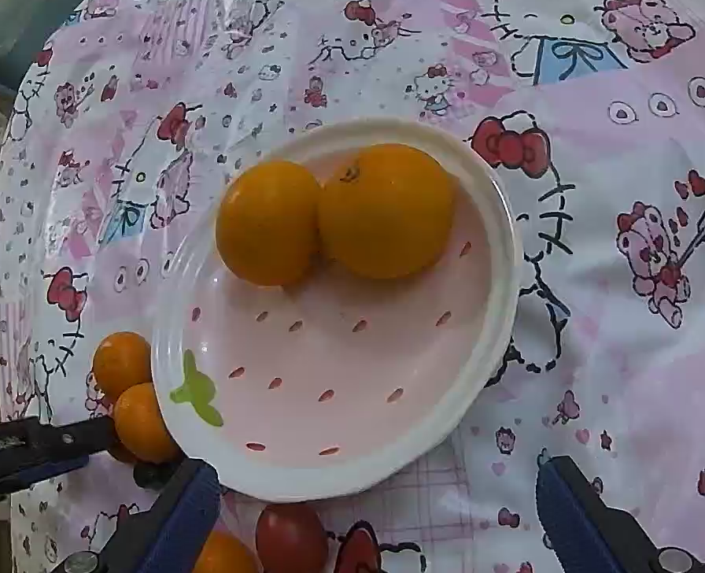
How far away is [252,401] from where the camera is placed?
23.8 centimetres

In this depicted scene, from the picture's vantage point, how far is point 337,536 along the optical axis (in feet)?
0.614

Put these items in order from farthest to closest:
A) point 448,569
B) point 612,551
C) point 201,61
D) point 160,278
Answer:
point 201,61
point 160,278
point 448,569
point 612,551

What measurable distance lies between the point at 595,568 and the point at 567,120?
0.201 metres

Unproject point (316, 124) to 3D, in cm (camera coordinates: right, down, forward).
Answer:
(-2.3, -10.2, 29.3)

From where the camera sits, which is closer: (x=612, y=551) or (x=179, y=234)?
(x=612, y=551)

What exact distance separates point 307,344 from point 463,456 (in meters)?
0.098

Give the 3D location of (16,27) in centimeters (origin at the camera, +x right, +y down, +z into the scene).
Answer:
(-40.9, -32.7, 42.2)

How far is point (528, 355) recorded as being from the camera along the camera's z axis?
0.183 meters

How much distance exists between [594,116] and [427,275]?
0.113m

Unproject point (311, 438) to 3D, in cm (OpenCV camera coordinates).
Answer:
(-1.9, 6.8, 21.1)

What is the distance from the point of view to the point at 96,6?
450 mm

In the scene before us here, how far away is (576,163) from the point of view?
19.7 cm

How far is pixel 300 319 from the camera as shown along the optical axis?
0.250m

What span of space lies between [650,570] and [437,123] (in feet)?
0.766

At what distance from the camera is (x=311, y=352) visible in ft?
0.782

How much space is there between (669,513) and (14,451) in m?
0.256

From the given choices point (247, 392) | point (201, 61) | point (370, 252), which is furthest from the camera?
point (201, 61)

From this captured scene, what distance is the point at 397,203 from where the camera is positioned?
0.636 ft

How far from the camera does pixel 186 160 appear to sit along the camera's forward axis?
1.082 ft

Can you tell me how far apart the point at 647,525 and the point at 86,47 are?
0.626 meters

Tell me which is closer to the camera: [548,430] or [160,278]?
[548,430]

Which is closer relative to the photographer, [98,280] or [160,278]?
[160,278]
